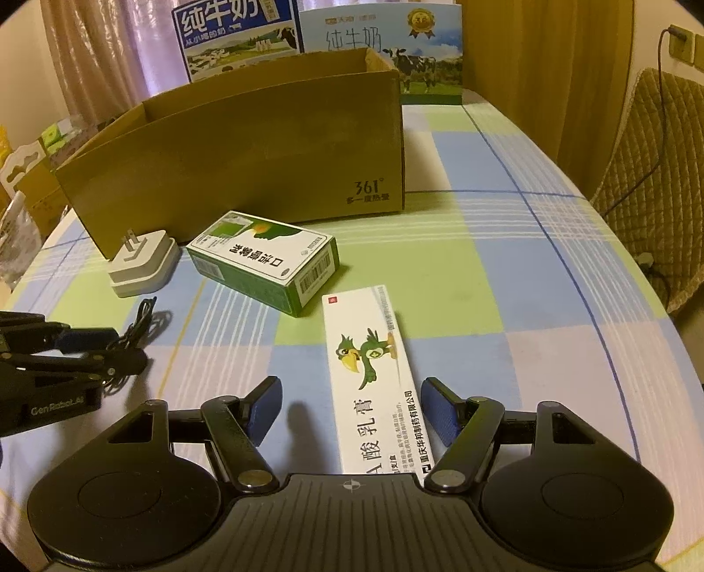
> Distance, the spot at (104, 356) to the spot at (257, 416), in centimeters?
13.9
> Compare the depth of the spot at (284, 110) and the spot at (498, 368); which is closer to the camera?
spot at (498, 368)
> From the camera, how far is the spot at (255, 106), in centimeters?
20.2
> How far does the camera sit from the spot at (183, 399), in centimeters?
18.2
